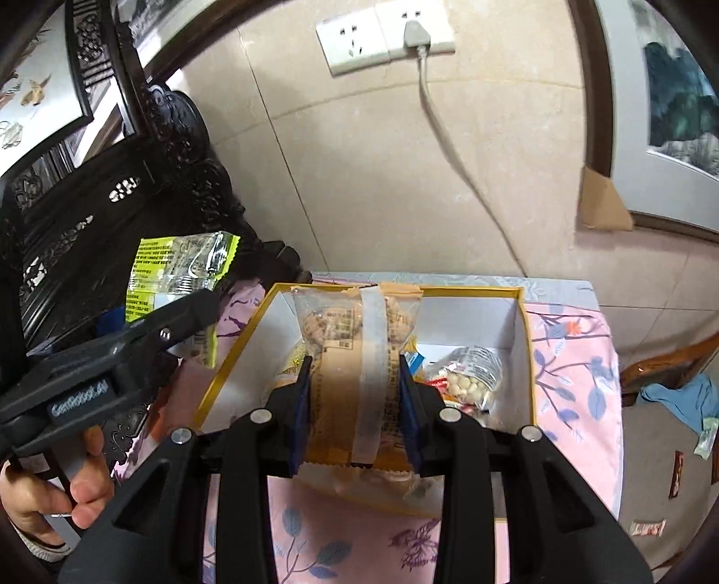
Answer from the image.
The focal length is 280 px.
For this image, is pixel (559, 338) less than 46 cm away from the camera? Yes.
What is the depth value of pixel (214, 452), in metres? Somewhere near 0.064 m.
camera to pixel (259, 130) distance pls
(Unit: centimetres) 39.1 cm or so.
